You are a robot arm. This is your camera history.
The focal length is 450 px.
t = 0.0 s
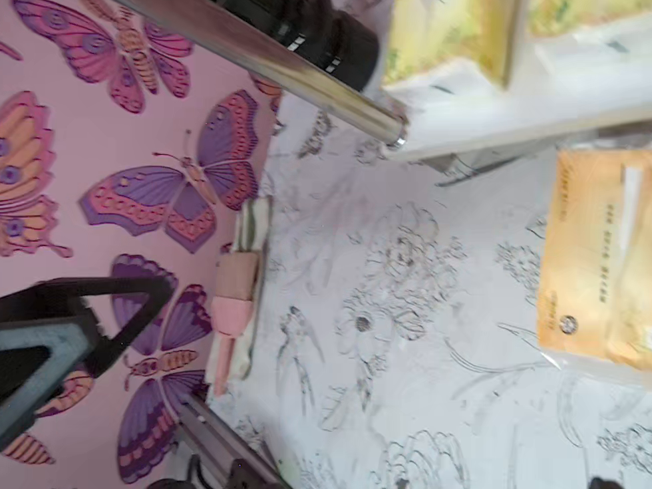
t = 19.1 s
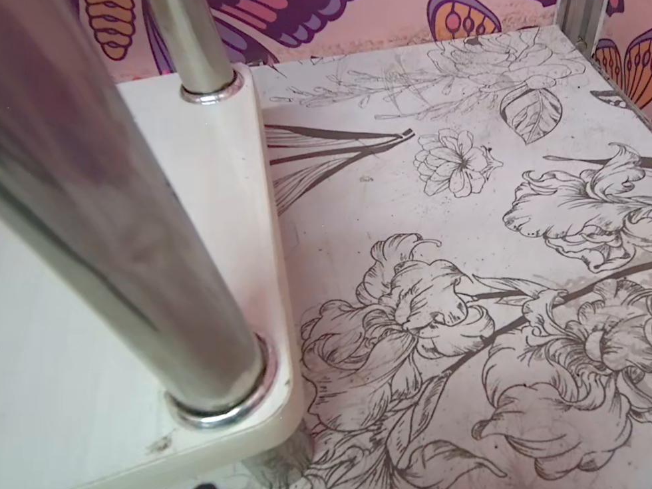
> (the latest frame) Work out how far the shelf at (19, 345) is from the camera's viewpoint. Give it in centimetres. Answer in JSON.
{"estimate_cm": 16.3}
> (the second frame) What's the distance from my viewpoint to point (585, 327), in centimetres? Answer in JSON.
{"estimate_cm": 18.8}
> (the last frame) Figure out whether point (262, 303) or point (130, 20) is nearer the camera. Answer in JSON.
{"estimate": "point (262, 303)"}
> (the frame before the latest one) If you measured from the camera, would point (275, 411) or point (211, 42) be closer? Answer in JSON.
{"estimate": "point (211, 42)"}
